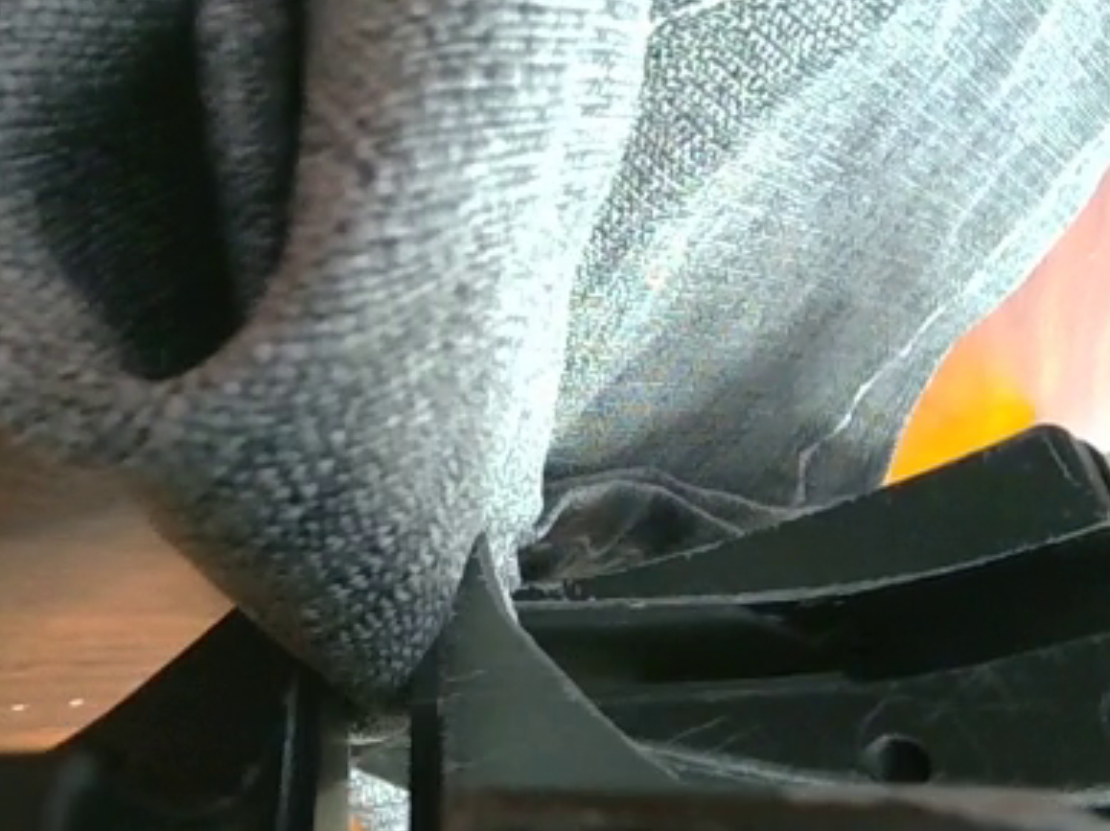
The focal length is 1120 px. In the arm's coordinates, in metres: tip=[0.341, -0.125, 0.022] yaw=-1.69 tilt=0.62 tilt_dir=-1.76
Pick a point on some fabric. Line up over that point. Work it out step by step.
Fabric: at (524, 76)
Going straight down, the gripper lands at: (346, 469)
Offset right in the image ≈ 0.005 m
Offset up in the image ≈ 0.079 m
Image right, in the arm's axes = (cos(yaw), sin(yaw)) = (cos(-1.69), sin(-1.69)) = (-0.119, -0.993)
Image up, in the arm's axes = (-sin(yaw), cos(yaw)) = (0.993, -0.119)
Move = offset right × image right + offset up × image up = 0.005 × (-0.119, -0.993) + 0.079 × (0.993, -0.119) = (0.078, -0.014) m
New position = tip + move = (0.341, -0.125) + (0.078, -0.014) = (0.419, -0.139) m
Length of the move = √(0.078² + (-0.014)²) = 0.079 m
Lined up before the move (within 0.02 m)? 0.079 ≥ 0.02, so no
